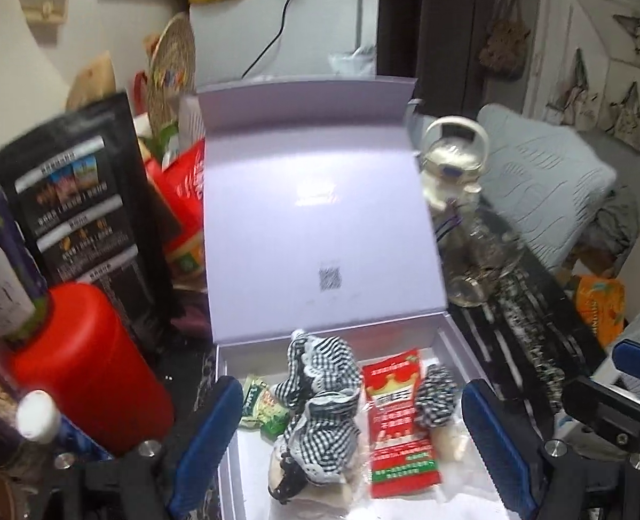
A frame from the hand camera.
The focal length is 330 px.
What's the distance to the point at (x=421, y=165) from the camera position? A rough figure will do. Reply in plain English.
The point at (x=421, y=165) appears at a camera distance of 454 mm.

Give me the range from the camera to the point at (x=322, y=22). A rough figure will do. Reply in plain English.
The point at (x=322, y=22) appears at a camera distance of 708 mm.

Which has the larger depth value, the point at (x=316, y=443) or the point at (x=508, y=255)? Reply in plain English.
Of the point at (x=316, y=443) and the point at (x=508, y=255), the more remote from the camera is the point at (x=508, y=255).

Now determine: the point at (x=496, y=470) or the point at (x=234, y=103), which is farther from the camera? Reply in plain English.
Between the point at (x=234, y=103) and the point at (x=496, y=470), the one that lies farther from the camera is the point at (x=234, y=103).

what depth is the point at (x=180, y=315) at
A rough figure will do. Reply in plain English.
Looking through the camera, the point at (x=180, y=315) is about 332 mm away.

